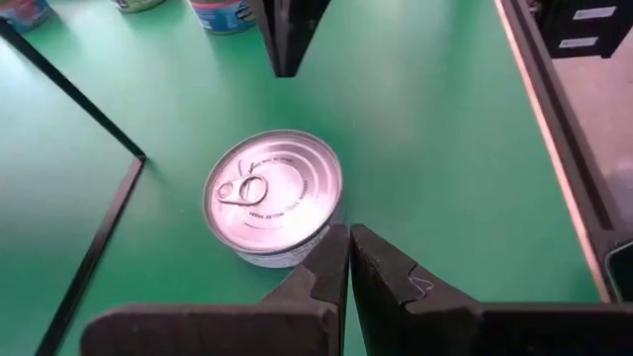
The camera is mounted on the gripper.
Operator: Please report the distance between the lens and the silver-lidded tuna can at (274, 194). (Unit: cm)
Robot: 19.0
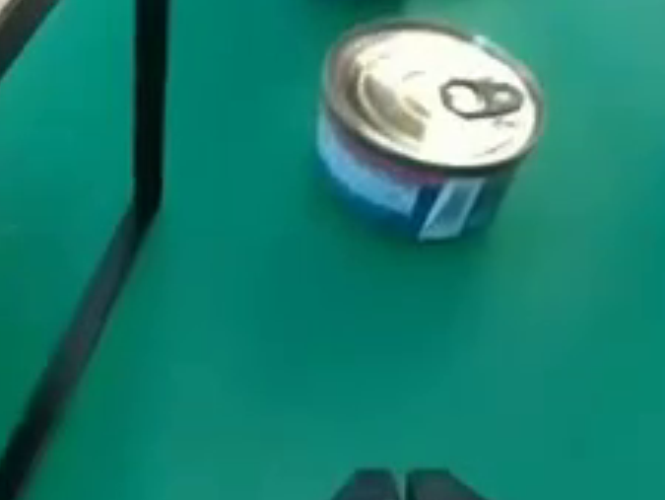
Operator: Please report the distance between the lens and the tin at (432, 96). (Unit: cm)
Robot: 37.0
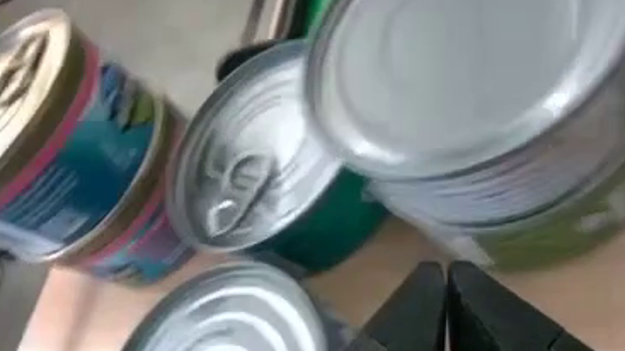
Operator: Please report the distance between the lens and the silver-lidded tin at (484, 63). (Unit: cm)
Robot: 11.5
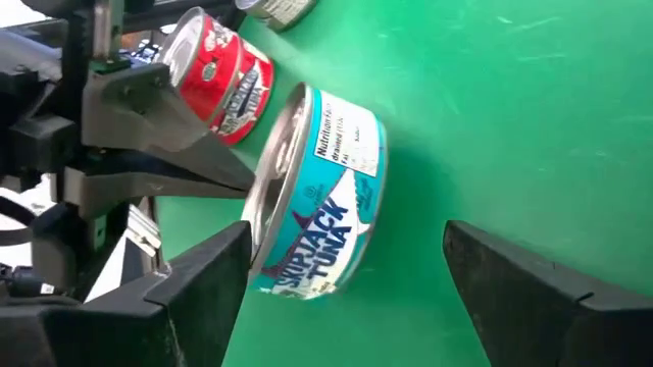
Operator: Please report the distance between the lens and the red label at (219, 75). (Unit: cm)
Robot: 22.1
